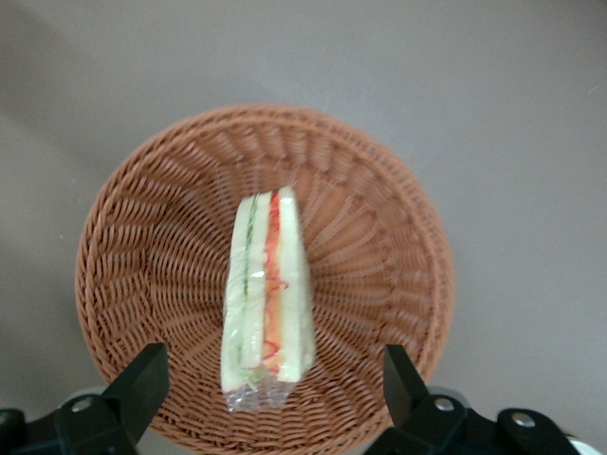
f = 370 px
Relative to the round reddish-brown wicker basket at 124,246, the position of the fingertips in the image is lower.
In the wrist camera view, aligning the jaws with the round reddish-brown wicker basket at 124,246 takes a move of 13.7 cm left and 1.7 cm up.
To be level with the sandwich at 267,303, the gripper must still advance 7.0 cm.
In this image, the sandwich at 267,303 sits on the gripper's left.
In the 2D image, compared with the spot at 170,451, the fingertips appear higher.
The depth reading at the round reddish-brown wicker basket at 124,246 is 30.2 cm.
